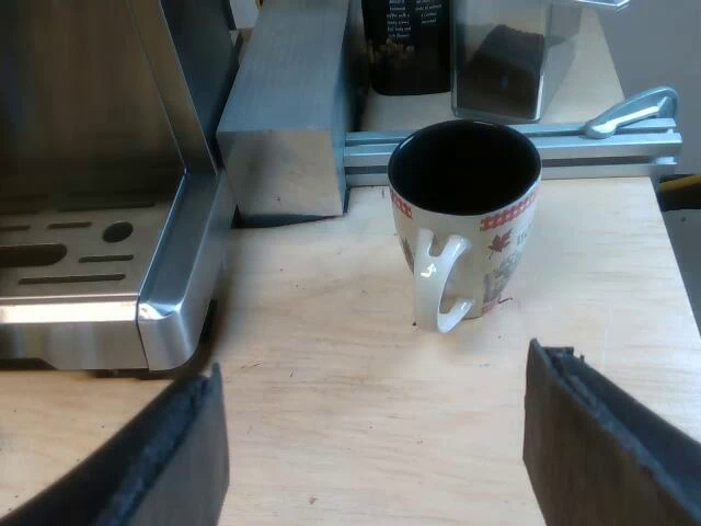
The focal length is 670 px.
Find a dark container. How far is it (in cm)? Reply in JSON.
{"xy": [405, 45], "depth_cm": 56.2}
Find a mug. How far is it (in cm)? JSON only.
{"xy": [493, 252], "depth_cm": 36.0}
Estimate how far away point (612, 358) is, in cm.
38.7
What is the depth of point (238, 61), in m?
0.546
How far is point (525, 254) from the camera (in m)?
0.452
